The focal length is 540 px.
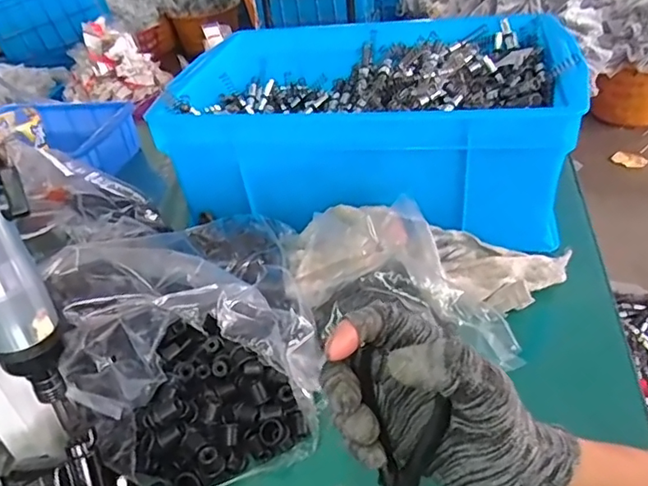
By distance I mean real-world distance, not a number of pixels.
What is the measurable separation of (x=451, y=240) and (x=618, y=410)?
214mm

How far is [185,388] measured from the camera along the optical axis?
43.9 centimetres

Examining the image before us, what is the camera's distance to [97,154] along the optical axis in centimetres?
75.1

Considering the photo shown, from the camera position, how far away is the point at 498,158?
1.657ft

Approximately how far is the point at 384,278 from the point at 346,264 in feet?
0.230

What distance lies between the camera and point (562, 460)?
28.1 cm

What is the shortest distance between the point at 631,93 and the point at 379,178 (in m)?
2.059

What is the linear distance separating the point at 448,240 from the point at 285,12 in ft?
7.882

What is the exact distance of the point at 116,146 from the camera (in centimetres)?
79.8

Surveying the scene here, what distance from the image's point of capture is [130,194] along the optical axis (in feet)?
2.035

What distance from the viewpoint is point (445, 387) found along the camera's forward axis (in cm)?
26.4

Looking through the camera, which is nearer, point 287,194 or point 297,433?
point 297,433

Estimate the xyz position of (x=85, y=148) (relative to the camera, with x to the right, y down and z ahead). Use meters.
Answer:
(-0.324, -0.129, 0.736)

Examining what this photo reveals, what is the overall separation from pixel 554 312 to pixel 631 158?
1931mm

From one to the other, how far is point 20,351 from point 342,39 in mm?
587

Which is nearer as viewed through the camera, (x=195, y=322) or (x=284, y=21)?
(x=195, y=322)

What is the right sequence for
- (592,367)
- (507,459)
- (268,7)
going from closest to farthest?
(507,459) < (592,367) < (268,7)

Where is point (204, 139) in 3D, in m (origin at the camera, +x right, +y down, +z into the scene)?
(-0.126, -0.109, 0.572)

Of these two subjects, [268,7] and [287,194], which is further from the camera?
[268,7]

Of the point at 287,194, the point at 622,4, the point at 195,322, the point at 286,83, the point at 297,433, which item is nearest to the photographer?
the point at 195,322

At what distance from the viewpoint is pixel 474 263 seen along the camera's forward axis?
0.512m

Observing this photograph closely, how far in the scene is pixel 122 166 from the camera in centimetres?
81.3

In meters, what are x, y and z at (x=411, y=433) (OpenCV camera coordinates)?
(0.051, 0.112, 0.315)
